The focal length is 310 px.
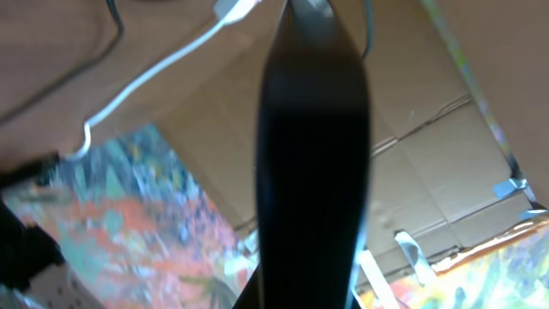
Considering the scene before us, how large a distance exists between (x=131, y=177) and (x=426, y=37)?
1.000m

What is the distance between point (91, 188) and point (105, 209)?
90mm

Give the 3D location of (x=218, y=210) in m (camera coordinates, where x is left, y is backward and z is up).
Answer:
(0.189, -1.053, -0.190)

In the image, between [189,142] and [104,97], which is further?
[189,142]

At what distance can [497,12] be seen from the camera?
1.595ft

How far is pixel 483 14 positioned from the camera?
0.535 meters

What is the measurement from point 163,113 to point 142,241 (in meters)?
0.543

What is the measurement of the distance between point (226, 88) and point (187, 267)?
2.285 feet

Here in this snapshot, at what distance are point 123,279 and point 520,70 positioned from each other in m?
1.430

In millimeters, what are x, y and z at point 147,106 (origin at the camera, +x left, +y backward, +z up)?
(286, -704, 109)

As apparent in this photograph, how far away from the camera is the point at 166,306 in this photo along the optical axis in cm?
125.4

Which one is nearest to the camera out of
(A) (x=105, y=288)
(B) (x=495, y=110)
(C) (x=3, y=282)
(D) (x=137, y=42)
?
(D) (x=137, y=42)

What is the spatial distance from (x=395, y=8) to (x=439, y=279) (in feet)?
2.731

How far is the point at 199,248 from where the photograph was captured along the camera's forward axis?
3.695 feet

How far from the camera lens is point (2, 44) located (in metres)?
0.240

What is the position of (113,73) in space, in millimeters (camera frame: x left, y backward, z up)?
(215, -420, 108)

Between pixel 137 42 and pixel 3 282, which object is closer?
pixel 137 42

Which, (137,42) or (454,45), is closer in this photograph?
(137,42)

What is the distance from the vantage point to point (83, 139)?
612mm

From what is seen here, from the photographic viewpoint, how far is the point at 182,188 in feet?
3.446

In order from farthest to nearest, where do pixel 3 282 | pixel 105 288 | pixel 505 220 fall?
1. pixel 105 288
2. pixel 505 220
3. pixel 3 282

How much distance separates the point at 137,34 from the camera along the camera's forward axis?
14.12 inches

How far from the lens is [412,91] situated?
816 mm
